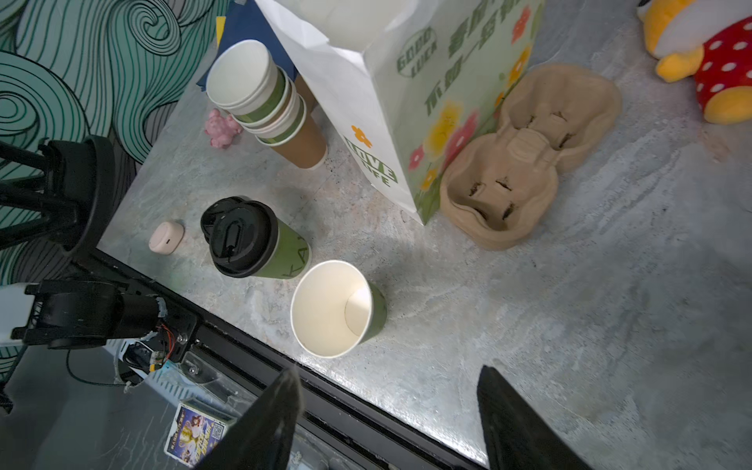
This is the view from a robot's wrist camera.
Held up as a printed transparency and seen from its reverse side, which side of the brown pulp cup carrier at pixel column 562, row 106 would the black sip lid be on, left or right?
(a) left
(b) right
(b)
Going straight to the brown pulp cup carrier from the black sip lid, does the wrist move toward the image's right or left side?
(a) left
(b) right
(b)
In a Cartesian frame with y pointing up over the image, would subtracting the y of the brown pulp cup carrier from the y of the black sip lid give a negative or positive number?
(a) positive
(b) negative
(b)
